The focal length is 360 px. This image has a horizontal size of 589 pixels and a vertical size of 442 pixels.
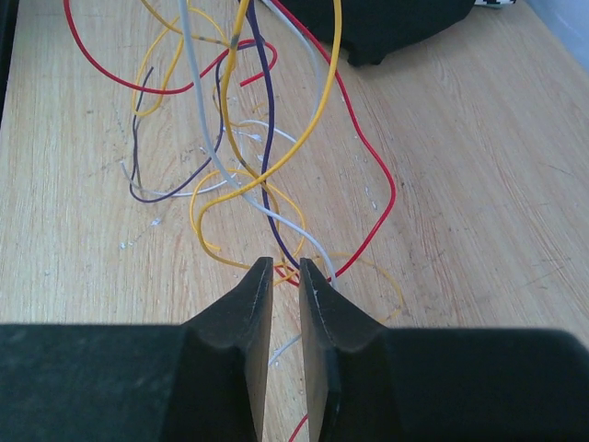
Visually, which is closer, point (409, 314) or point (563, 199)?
point (409, 314)

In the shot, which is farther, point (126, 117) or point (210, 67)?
point (210, 67)

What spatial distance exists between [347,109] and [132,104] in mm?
212

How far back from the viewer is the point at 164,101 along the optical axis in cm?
34.0

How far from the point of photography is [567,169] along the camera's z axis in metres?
0.401

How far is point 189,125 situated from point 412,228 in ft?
0.734

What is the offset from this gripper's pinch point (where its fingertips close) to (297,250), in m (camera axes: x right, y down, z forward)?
(0.007, 0.004, 0.142)

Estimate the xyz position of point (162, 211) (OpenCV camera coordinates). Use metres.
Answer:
(-0.106, -0.009, 0.285)

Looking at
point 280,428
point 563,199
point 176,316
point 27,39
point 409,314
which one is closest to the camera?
point 280,428

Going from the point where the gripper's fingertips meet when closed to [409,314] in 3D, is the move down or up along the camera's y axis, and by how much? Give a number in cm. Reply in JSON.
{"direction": "down", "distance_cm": 5.3}

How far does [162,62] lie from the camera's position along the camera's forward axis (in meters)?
0.366

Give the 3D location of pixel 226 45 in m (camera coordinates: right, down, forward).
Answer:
(-0.076, -0.193, 0.391)

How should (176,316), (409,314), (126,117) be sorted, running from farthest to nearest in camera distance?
(126,117)
(409,314)
(176,316)

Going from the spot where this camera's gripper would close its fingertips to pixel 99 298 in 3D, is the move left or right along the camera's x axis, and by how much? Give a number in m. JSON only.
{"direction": "left", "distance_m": 0.128}

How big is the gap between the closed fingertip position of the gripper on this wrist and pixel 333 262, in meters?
0.148

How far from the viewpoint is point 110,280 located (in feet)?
0.827

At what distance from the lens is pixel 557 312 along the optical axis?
1.011ft

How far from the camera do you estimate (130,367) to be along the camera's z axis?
0.105ft

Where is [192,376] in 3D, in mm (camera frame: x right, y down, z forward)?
(-13, 19, 44)

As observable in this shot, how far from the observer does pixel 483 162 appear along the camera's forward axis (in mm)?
381

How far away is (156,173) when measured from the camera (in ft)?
0.987

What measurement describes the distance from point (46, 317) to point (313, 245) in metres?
0.192

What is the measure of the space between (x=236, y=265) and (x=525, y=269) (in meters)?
0.257

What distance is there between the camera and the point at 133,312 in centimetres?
24.5

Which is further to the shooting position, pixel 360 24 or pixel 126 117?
pixel 360 24

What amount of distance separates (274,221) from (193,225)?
2.54 inches

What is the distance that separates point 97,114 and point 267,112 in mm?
154
